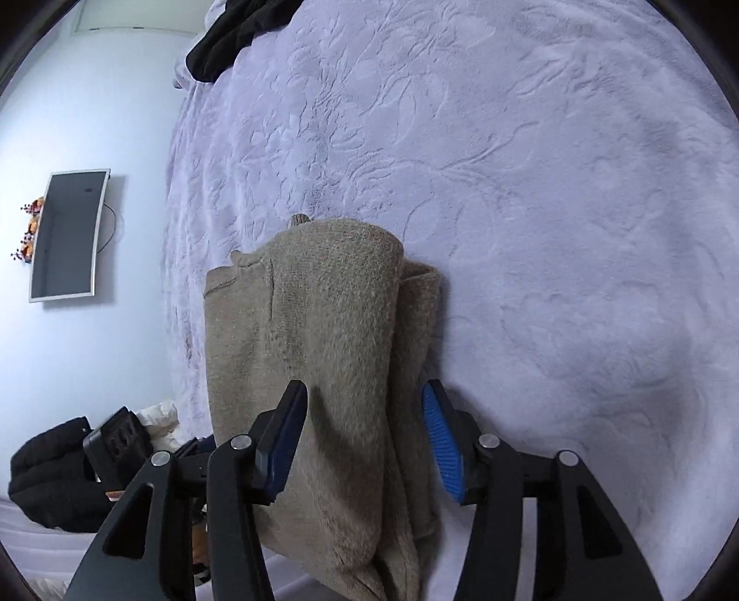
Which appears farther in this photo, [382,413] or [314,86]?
[314,86]

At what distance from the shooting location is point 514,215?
0.102m

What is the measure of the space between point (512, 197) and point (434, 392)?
88 millimetres

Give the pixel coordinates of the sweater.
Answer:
(323, 351)

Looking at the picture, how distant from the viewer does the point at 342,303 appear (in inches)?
4.56

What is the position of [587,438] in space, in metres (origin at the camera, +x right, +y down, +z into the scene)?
(0.091, 0.051, 0.080)

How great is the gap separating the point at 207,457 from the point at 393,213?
5.45 inches

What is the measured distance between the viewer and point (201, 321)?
37.1 cm

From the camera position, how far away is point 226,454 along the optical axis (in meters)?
0.069

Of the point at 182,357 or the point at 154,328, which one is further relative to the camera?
the point at 154,328

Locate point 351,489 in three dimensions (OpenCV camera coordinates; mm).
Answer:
(-5, 79, 110)

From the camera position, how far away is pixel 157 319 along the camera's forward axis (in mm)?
1077

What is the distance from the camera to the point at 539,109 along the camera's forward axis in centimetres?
8.5

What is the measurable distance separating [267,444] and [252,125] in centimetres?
33.4

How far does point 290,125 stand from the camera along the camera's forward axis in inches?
8.02

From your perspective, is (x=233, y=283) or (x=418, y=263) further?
(x=233, y=283)

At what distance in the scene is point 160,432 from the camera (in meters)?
1.028

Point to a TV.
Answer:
(69,230)

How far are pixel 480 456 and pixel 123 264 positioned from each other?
142.7cm

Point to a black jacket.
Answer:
(50, 481)
